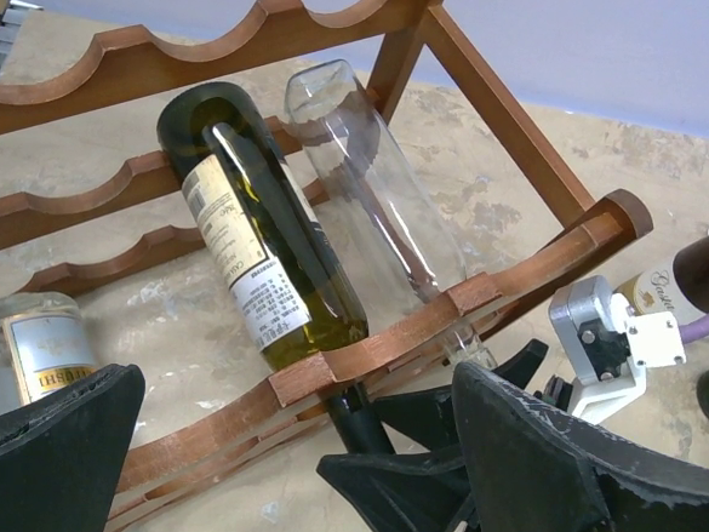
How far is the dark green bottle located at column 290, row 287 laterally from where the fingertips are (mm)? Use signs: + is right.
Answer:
-11
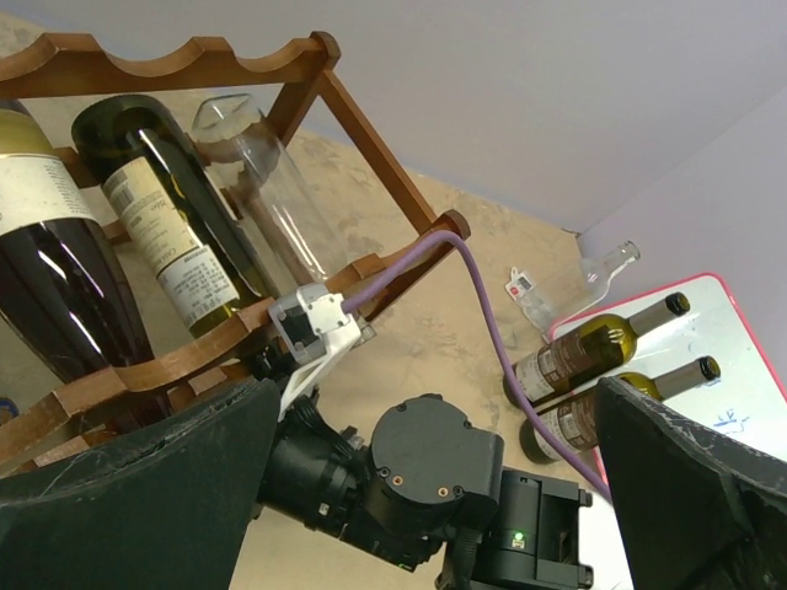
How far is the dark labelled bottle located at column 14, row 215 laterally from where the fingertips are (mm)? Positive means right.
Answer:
-262
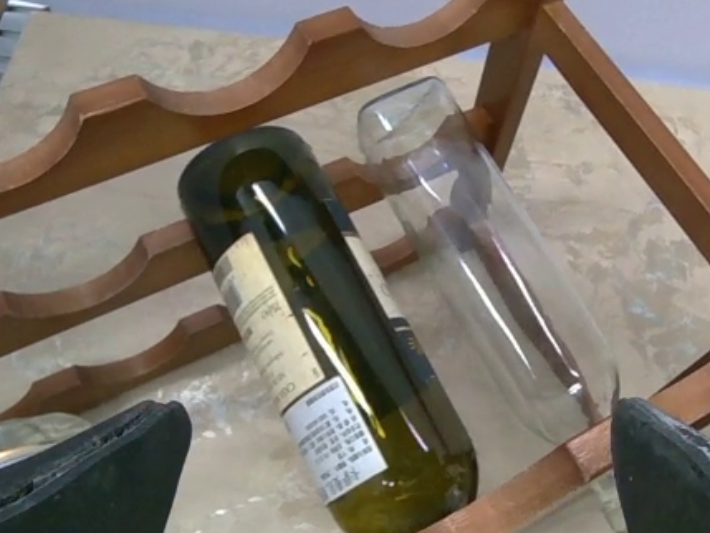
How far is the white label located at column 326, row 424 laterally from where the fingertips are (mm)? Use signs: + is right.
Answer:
-38
